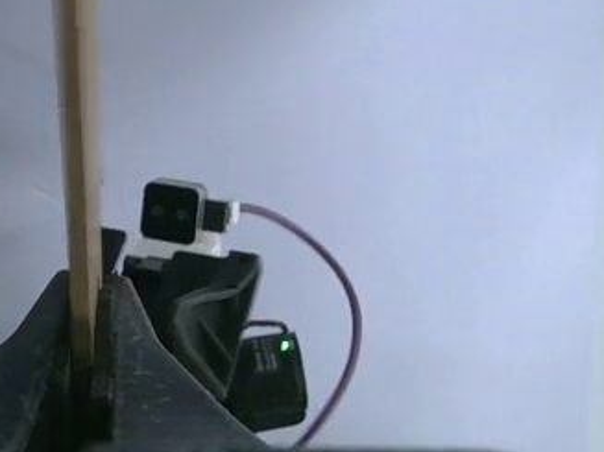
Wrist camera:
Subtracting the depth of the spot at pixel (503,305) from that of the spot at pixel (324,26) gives -17.9cm.
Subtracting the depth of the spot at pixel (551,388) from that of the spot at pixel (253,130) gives -23.0cm.
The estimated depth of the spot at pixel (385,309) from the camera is 104.9cm.
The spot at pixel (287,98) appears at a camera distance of 93.2cm.
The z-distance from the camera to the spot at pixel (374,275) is 103.0cm.
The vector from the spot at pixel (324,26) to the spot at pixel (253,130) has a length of 14.1cm.
